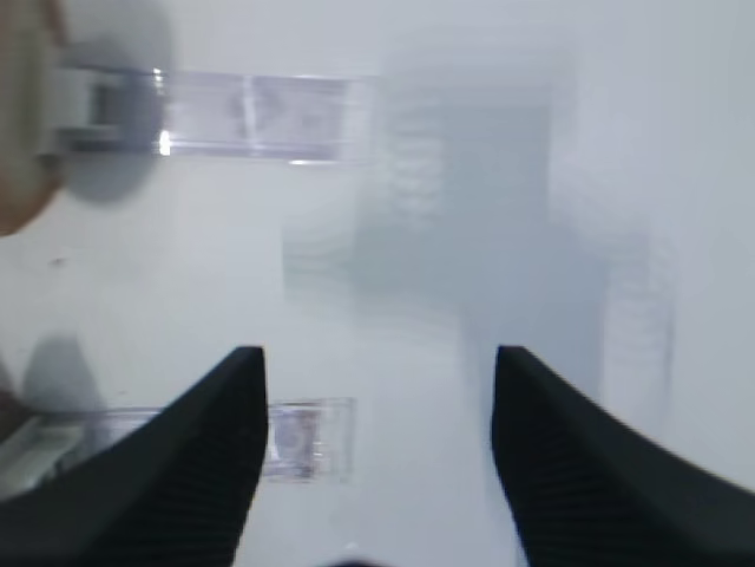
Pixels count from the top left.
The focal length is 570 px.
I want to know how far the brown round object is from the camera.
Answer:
167 mm
